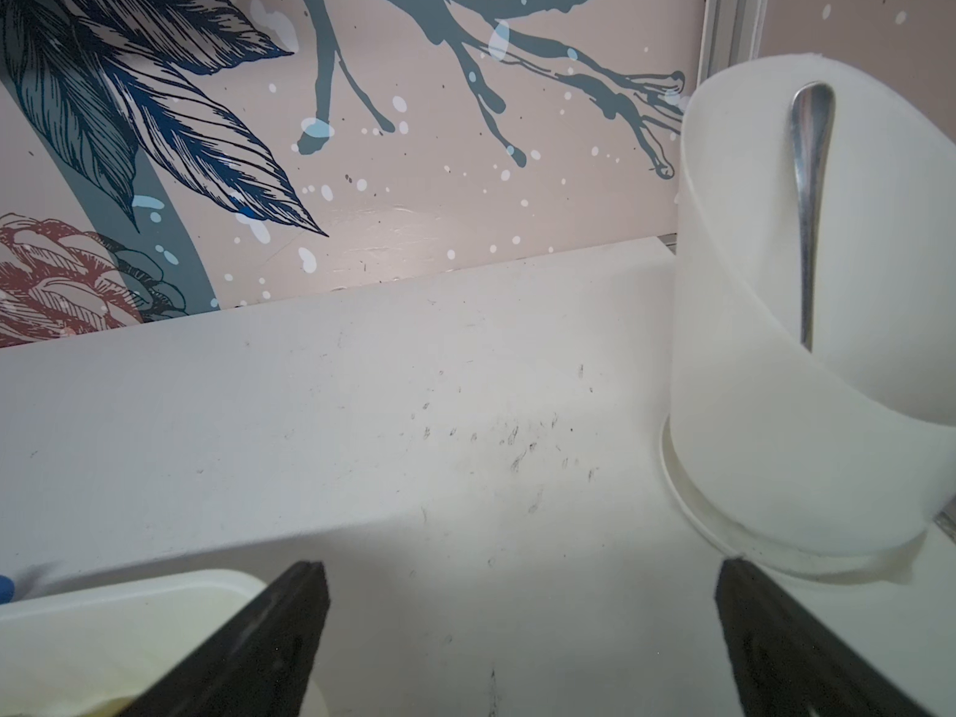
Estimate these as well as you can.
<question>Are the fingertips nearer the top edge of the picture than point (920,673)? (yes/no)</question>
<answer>Yes</answer>
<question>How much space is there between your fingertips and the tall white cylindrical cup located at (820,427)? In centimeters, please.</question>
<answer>10.9</answer>
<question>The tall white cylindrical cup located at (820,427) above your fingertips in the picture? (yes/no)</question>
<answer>Yes</answer>
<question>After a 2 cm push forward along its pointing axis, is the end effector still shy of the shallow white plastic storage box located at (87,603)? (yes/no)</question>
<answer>Yes</answer>
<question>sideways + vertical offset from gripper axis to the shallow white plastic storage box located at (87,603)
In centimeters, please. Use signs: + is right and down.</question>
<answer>[-15.6, 5.7]</answer>
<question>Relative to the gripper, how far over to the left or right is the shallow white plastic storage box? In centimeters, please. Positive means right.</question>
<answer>-15.6</answer>
